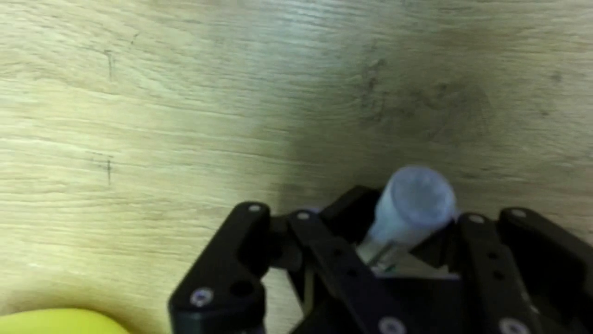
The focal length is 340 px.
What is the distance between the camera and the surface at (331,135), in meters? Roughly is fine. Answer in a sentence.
Along the camera's viewing axis, the surface at (331,135) is 0.19m out.
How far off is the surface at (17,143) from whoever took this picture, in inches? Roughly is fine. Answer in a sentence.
The distance between the lens and the surface at (17,143) is 8in.
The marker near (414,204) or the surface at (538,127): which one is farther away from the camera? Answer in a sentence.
Of the marker near (414,204) and the surface at (538,127), the more distant from the viewpoint is the surface at (538,127).
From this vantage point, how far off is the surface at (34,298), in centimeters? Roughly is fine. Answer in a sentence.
In camera coordinates, the surface at (34,298) has a depth of 24cm.
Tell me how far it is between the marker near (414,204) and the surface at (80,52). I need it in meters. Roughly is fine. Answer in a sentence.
The segment joining the marker near (414,204) and the surface at (80,52) has a length of 0.19m.
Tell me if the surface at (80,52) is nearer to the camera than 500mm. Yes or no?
yes
